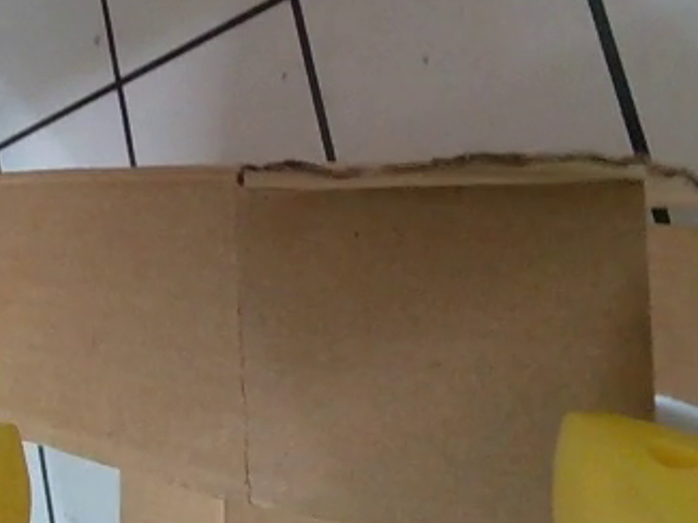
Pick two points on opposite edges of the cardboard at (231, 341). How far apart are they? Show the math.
True size: about 4.6 cm
Opposite edges: (231, 170), (231, 496)
Size in the image = 496 - 170 = 326 px
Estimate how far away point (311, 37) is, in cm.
30.1
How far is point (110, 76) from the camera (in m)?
0.372
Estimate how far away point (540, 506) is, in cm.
9.5
